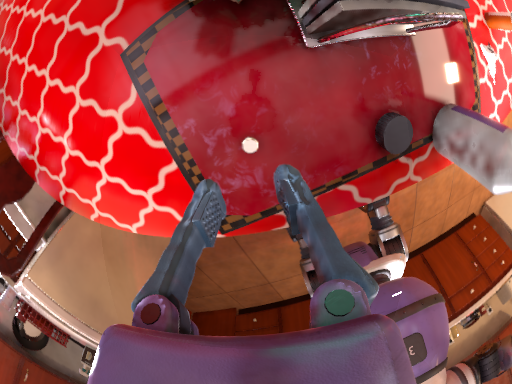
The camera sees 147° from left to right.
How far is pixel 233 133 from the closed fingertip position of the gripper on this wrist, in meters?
0.10

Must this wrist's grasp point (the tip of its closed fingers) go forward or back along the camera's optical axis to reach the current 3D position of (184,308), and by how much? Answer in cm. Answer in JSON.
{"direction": "back", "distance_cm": 6.6}

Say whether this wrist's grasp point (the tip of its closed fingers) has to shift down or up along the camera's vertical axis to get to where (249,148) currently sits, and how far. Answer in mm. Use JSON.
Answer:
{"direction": "up", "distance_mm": 46}

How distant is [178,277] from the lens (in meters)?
0.08

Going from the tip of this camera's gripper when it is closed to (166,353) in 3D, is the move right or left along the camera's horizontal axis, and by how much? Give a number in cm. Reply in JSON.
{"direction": "left", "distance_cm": 1.7}

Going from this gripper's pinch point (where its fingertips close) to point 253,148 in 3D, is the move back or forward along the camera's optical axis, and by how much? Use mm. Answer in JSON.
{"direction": "forward", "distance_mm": 75}

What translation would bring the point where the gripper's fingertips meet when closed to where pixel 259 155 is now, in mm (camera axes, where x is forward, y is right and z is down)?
(86, 9, -41)

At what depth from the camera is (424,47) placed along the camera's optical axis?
0.14 meters

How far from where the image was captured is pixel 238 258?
4.807 feet

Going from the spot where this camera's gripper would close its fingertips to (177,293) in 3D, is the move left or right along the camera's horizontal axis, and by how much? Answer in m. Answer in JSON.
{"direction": "left", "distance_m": 0.029}

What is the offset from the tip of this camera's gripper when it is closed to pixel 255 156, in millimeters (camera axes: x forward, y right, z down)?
(87, 4, -40)

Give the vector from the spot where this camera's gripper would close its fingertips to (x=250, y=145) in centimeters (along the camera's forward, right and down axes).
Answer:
(7.3, -0.1, -4.9)

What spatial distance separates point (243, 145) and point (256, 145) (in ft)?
0.04

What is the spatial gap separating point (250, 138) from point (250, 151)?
0.047 ft

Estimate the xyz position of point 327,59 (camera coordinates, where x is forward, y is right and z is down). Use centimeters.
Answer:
(16.3, 7.3, -13.5)

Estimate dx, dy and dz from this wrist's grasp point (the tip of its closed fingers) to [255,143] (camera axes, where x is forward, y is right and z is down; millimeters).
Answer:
(72, 4, -51)

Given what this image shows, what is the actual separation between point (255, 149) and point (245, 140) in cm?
1.5

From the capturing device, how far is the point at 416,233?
4.592 feet

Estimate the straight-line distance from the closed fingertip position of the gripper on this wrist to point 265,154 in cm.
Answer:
9.6

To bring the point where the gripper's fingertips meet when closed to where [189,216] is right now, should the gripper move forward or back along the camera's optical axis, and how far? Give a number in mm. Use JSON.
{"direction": "back", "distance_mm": 27}
